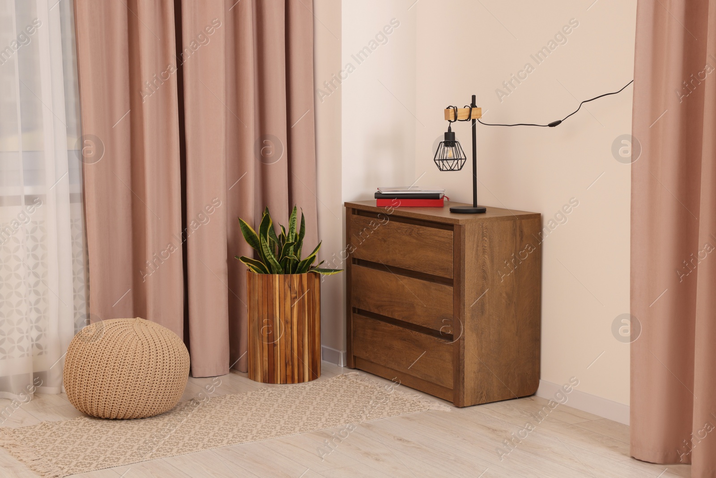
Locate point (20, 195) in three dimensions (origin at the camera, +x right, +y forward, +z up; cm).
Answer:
(-136, 294, 18)

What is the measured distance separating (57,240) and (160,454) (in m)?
1.13

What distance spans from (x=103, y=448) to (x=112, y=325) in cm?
50

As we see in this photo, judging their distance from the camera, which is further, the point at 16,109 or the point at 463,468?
the point at 16,109

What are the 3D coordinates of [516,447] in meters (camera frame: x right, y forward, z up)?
(0.53, 2.45, -0.70)

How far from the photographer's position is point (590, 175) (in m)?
2.76

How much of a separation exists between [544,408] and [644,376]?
0.66 m

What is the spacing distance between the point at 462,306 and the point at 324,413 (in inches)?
26.4

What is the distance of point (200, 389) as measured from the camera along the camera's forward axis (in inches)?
123

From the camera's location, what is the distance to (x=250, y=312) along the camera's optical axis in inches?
127

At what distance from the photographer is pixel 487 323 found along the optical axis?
112 inches

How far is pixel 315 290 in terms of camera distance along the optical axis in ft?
10.6

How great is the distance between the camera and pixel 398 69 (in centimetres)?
358

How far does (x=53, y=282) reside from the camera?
9.92ft

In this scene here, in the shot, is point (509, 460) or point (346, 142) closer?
point (509, 460)

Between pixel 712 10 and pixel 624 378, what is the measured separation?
1.33m

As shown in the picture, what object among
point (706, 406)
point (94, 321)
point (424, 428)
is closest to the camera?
point (706, 406)

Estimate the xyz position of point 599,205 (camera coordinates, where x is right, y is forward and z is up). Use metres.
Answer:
(0.91, 2.74, 0.13)

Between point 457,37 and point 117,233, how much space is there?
1.78 m

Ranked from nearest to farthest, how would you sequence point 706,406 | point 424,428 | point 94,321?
point 706,406 < point 424,428 < point 94,321

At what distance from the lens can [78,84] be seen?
10.1ft

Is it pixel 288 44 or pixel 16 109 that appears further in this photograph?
pixel 288 44

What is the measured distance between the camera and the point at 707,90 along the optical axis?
2043 millimetres
